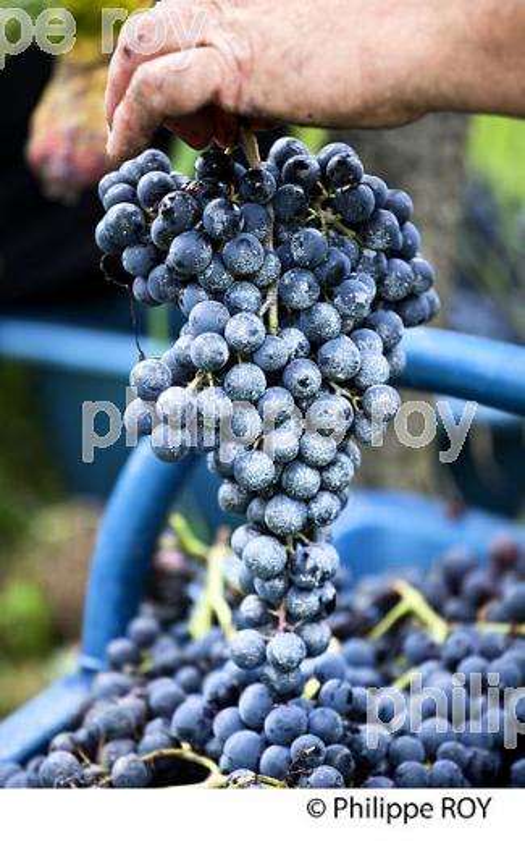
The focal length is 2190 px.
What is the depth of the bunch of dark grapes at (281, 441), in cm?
82.7
